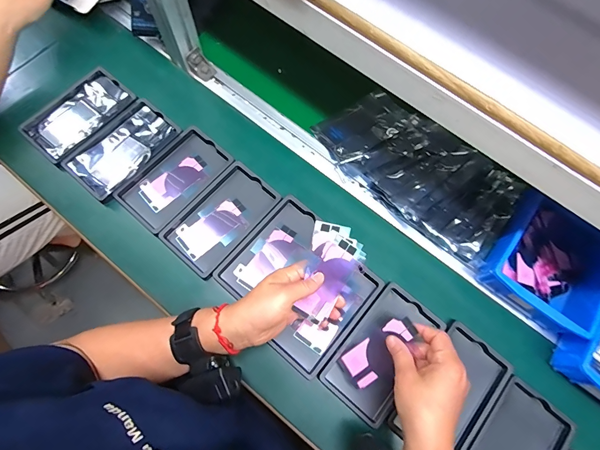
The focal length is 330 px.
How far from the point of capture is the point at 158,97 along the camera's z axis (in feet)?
1.943

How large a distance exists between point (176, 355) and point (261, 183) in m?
0.254

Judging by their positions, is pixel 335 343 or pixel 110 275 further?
pixel 110 275

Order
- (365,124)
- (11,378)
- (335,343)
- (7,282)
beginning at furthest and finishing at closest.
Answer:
(7,282)
(365,124)
(335,343)
(11,378)

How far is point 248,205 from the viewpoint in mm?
491

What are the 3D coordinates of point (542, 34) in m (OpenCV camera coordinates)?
(0.281, -0.221, 0.387)

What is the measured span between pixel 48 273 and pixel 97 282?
0.167m

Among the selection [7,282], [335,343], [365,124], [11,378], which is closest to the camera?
[11,378]

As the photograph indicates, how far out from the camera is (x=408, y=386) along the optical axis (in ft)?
1.128

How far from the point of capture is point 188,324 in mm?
366

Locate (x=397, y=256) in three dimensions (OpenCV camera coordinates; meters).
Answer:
(0.146, 0.047, 0.503)

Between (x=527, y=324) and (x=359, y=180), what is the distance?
30.9cm

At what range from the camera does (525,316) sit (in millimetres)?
461

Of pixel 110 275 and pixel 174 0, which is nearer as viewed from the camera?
pixel 174 0

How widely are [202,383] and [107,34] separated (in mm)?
581

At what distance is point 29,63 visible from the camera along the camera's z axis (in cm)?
55.2

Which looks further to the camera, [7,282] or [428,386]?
[7,282]

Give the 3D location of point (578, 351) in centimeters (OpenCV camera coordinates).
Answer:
(34.3, 15.6, 41.2)

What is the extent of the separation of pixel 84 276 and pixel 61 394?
3.609 ft

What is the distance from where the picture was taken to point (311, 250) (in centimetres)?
39.3

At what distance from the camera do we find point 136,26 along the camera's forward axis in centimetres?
54.2

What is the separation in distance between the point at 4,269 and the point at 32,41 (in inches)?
19.38

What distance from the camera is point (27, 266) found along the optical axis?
1.092m
